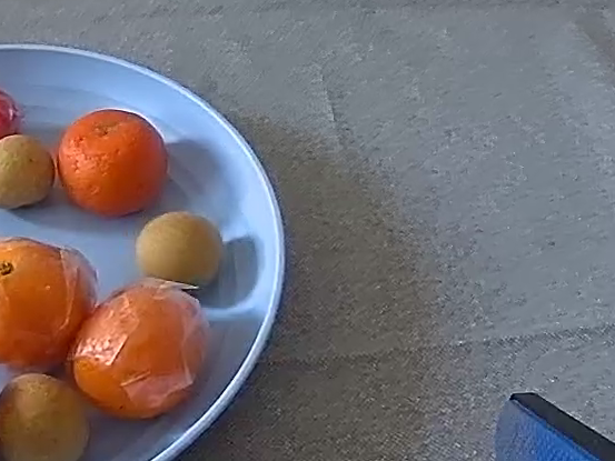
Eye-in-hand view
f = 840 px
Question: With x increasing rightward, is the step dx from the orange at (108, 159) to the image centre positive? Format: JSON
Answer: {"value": "yes"}

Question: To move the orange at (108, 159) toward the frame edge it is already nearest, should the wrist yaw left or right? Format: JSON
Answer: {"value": "right"}

